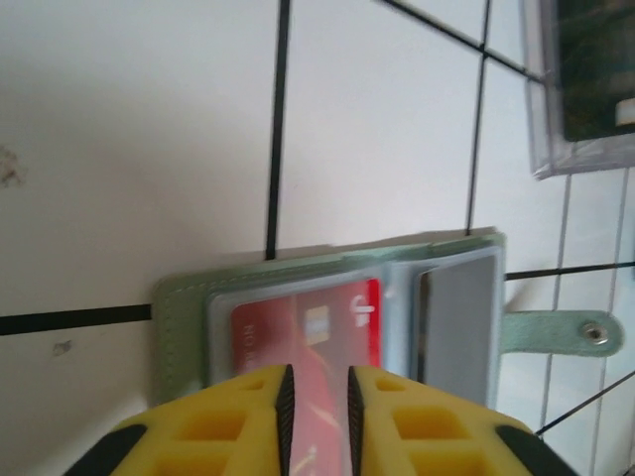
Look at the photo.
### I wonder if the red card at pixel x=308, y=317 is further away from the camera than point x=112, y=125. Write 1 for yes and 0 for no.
1

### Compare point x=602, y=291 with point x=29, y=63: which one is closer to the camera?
point x=29, y=63

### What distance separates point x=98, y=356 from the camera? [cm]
9.0

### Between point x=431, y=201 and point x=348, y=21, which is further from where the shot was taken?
point x=431, y=201

